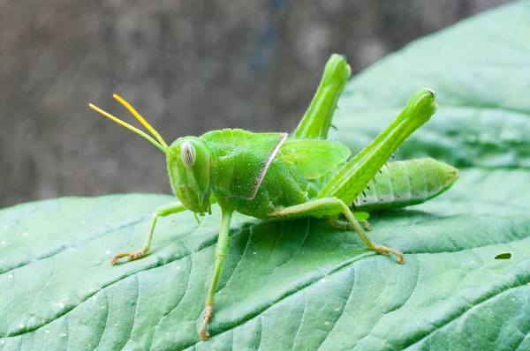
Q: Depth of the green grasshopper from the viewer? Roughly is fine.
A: Relative to the camera, the green grasshopper sits at a depth of 110 millimeters.
